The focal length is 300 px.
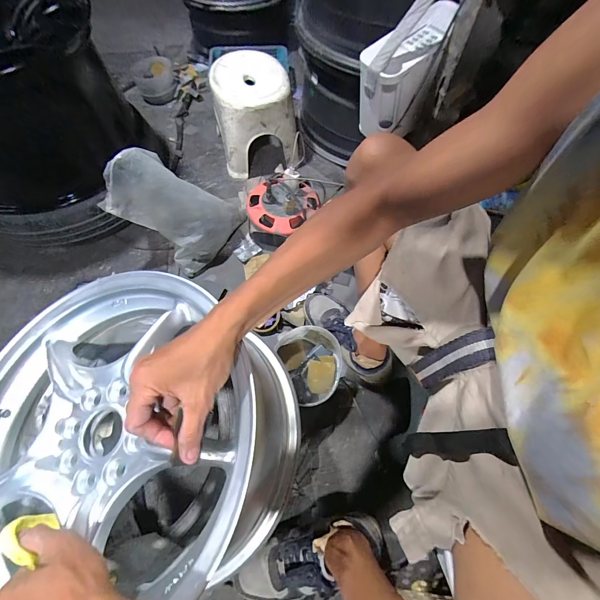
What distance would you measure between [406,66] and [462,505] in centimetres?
67.0

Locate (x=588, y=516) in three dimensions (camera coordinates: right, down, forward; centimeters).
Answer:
(18.3, 13.8, 18.7)

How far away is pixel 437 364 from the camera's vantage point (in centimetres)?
40.0

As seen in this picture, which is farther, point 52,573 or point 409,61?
point 409,61

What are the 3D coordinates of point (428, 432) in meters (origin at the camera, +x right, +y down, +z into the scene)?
(0.173, 0.178, 0.398)

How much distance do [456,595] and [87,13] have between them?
3.805 feet

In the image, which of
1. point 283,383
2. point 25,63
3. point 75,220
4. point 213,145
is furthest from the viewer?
point 213,145

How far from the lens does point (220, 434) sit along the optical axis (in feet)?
1.699

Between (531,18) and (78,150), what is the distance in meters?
0.975

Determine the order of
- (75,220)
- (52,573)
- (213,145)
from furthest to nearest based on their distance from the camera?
1. (213,145)
2. (75,220)
3. (52,573)

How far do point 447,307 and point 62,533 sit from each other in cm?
50.3

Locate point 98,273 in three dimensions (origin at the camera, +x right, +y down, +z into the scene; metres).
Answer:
(-0.548, -0.073, 0.804)

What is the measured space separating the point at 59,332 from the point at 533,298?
59.5cm

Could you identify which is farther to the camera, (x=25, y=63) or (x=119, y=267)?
(x=119, y=267)

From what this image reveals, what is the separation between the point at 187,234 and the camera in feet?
2.482

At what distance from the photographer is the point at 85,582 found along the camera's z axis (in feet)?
0.812

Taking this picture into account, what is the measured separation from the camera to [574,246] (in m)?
0.231

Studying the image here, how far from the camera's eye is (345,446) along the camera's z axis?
63.7cm

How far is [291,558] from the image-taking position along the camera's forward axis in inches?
19.81

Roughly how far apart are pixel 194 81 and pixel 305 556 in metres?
1.420

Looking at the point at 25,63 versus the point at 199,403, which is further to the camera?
the point at 25,63

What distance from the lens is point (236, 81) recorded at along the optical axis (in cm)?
82.2

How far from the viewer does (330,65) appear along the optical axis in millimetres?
749
